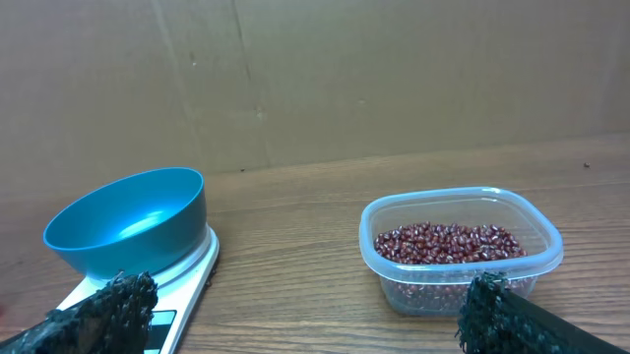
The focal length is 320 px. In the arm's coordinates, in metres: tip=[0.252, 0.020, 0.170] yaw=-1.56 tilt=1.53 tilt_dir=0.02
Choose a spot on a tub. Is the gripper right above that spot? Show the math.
Tub: pixel (458, 285)
Going straight down, the gripper lands: below the image
Gap right in the image ≈ 0.091 m
Gap up in the image ≈ 0.109 m
Image right, in the arm's axes = (cos(yaw), sin(yaw)) = (cos(-1.56), sin(-1.56)) = (0.011, -1.000)
Image up, in the arm's axes = (-sin(yaw), cos(yaw)) = (1.000, 0.011)
Move = gap right * image right + gap up * image up = 0.091 * (0.011, -1.000) + 0.109 * (1.000, 0.011) = (0.110, -0.090) m
Goal = tip + move = (0.252, 0.020) + (0.110, -0.090) = (0.362, -0.070) m
Length of the move = sqrt(0.110^2 + (-0.090)^2) = 0.142 m
Lined up (within 0.02 m)? 0.142 >= 0.02, so no
